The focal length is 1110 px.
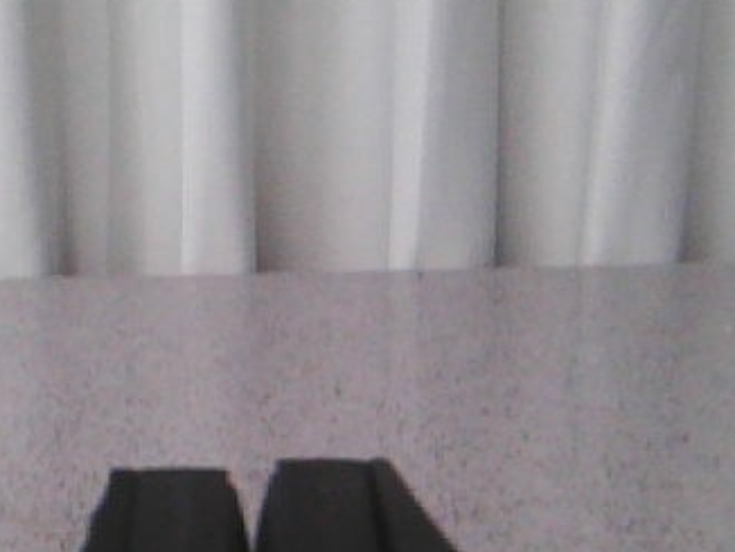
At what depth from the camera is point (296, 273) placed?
71.6 centimetres

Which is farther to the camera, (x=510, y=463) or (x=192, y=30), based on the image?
(x=192, y=30)

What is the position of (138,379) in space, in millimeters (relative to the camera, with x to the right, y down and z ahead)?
(-110, 50, 526)

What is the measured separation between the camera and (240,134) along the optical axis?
70.1 cm

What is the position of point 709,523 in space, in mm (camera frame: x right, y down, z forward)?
(116, 85, 408)

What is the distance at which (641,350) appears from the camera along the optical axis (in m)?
0.581

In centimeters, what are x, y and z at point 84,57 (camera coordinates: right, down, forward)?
(-18.0, -14.0, 69.1)

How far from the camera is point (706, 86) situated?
746 millimetres

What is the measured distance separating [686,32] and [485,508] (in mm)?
417

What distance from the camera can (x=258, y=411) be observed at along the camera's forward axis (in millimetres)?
493

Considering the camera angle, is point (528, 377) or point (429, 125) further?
point (429, 125)

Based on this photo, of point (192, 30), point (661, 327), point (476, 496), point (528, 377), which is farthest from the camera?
point (192, 30)

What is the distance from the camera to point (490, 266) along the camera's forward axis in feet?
2.441

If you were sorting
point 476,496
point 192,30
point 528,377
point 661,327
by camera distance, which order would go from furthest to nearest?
point 192,30, point 661,327, point 528,377, point 476,496

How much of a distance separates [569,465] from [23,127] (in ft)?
1.331

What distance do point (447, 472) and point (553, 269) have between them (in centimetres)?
31.9

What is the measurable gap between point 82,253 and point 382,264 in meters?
0.199

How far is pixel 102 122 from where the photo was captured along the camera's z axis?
2.306ft

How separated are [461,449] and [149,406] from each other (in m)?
0.139

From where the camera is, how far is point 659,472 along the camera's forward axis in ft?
1.466

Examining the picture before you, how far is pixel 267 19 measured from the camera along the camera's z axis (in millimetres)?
703

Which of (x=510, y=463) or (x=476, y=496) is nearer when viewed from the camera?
(x=476, y=496)

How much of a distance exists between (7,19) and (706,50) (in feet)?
1.443
